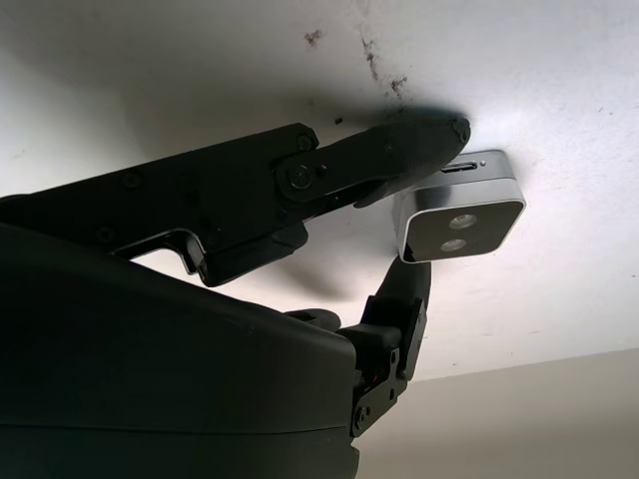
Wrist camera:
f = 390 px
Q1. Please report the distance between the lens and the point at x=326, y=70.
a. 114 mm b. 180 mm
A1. a. 114 mm

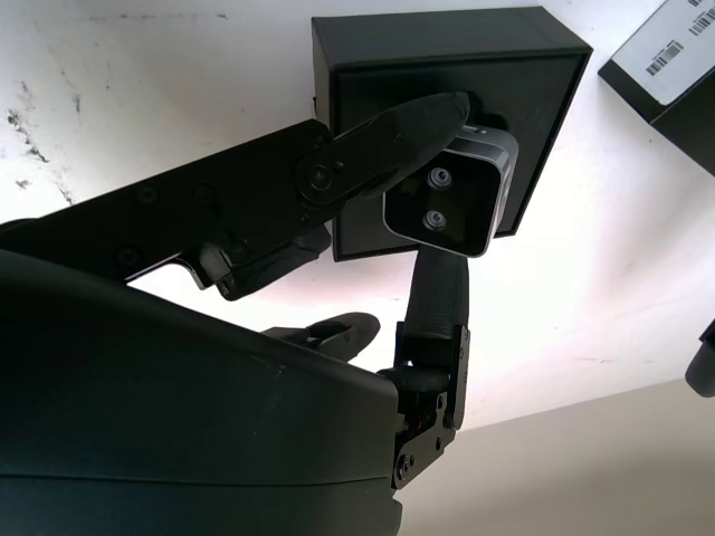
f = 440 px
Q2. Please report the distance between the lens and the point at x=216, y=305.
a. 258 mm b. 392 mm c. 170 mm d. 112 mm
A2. a. 258 mm

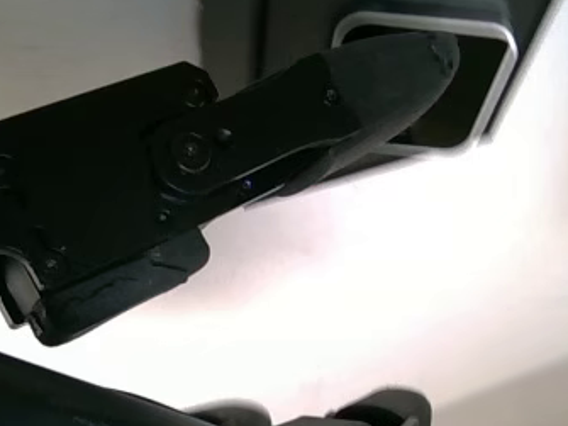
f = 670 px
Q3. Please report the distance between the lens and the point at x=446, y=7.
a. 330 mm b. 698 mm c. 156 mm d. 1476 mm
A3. c. 156 mm

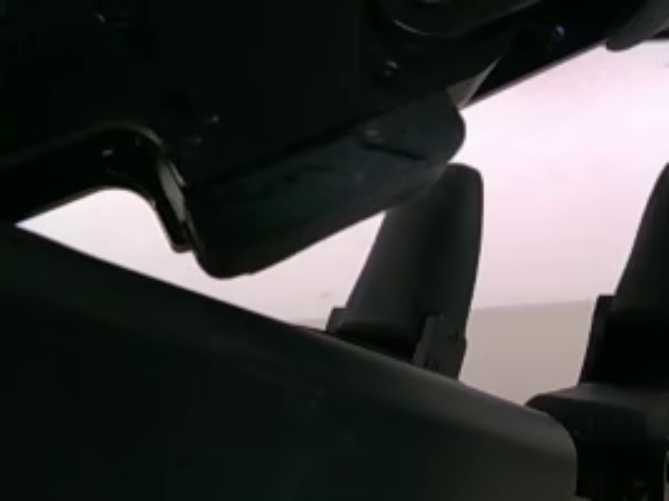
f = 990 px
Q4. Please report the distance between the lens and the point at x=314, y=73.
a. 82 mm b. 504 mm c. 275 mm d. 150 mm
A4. a. 82 mm

